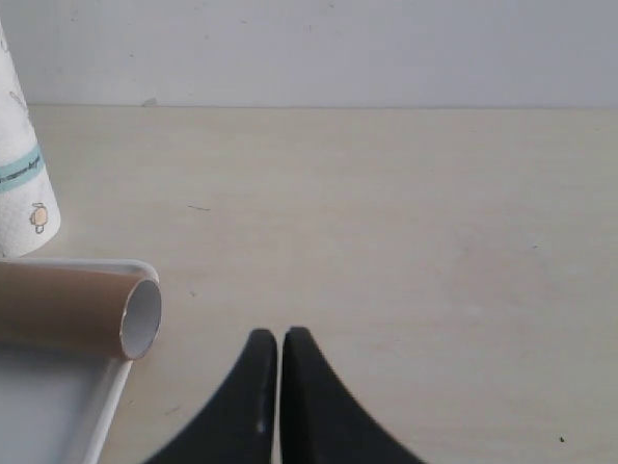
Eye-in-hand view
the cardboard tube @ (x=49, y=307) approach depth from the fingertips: 16.9 centimetres
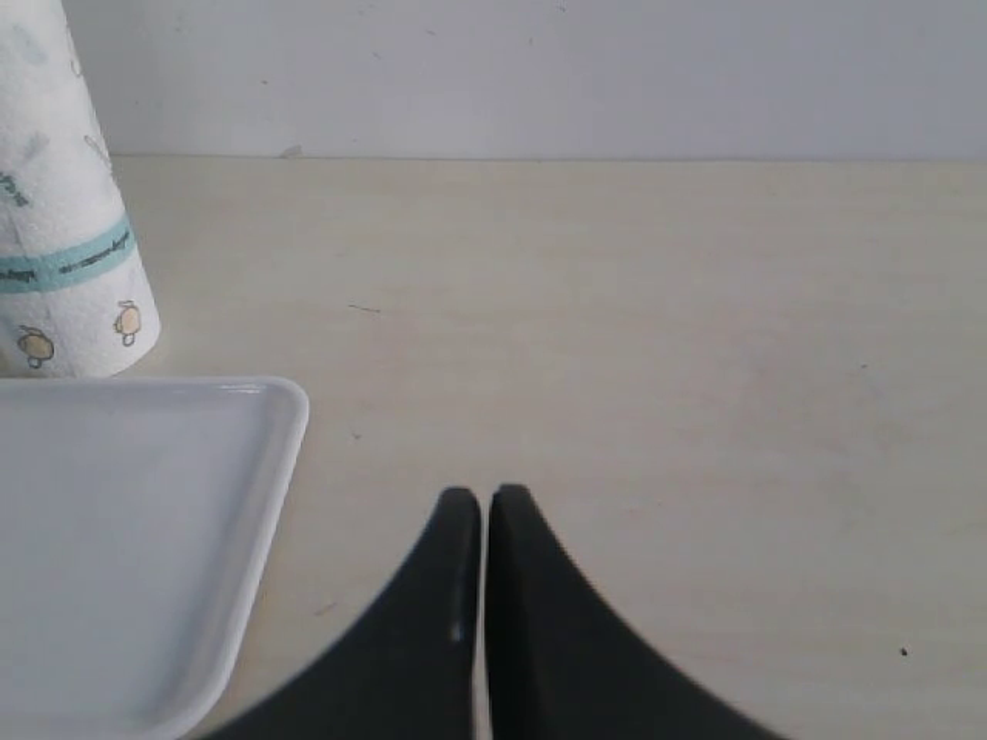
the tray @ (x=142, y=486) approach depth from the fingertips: 21.1 centimetres
